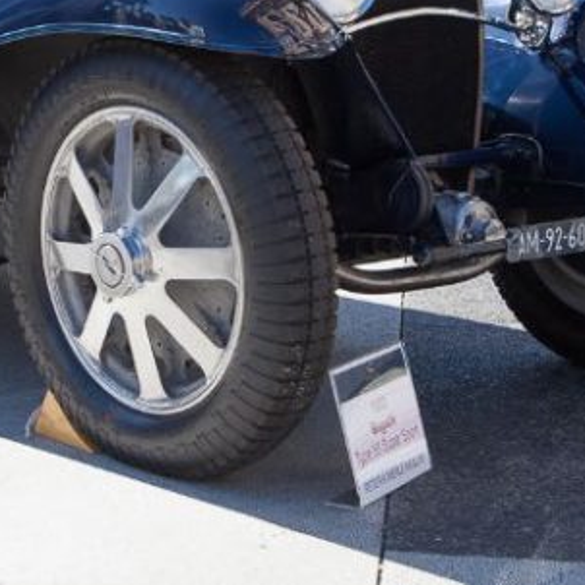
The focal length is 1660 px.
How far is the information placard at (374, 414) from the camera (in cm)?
329.7
